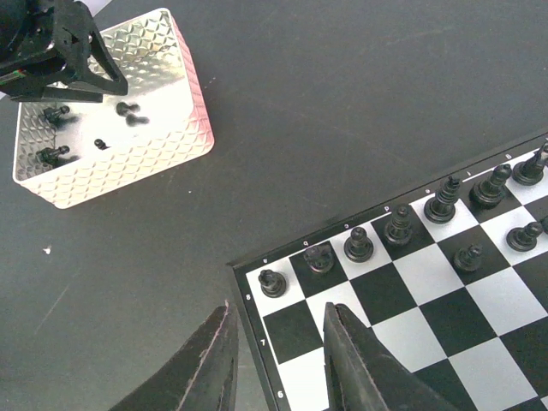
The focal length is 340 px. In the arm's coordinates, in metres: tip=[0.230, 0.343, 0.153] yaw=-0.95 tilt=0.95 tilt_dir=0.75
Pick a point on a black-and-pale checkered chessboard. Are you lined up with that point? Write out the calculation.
Black-and-pale checkered chessboard: at (468, 333)
Where the gripper would land if lowered vertically: (317, 356)
Error right in the picture ≈ 0.089 m
Error up in the picture ≈ 0.011 m
Picture right, in the arm's axes = (cos(yaw), sin(yaw)) = (cos(-0.95), sin(-0.95)) = (0.582, -0.813)
Picture up, in the arm's axes = (-sin(yaw), cos(yaw)) = (0.813, 0.582)
Move = error right * picture right + error up * picture up = 0.089 * (0.582, -0.813) + 0.011 * (0.813, 0.582) = (0.061, -0.066) m
New position = tip + move = (0.230, 0.343) + (0.061, -0.066) = (0.291, 0.277) m
Length of the move = sqrt(0.061^2 + (-0.066)^2) = 0.090 m
Lined up (within 0.02 m)? 0.090 >= 0.02, so no
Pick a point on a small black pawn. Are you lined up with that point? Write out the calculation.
Small black pawn: at (527, 173)
Where the gripper would land if lowered vertically: (317, 356)
Error right in the picture ≈ 0.145 m
Error up in the picture ≈ 0.108 m
Picture right, in the arm's axes = (cos(yaw), sin(yaw)) = (cos(-0.95), sin(-0.95)) = (0.582, -0.813)
Picture up, in the arm's axes = (-sin(yaw), cos(yaw)) = (0.813, 0.582)
Move = error right * picture right + error up * picture up = 0.145 * (0.582, -0.813) + 0.108 * (0.813, 0.582) = (0.172, -0.055) m
New position = tip + move = (0.230, 0.343) + (0.172, -0.055) = (0.402, 0.288) m
Length of the move = sqrt(0.172^2 + (-0.055)^2) = 0.181 m
Lined up (within 0.02 m)? 0.181 >= 0.02, so no
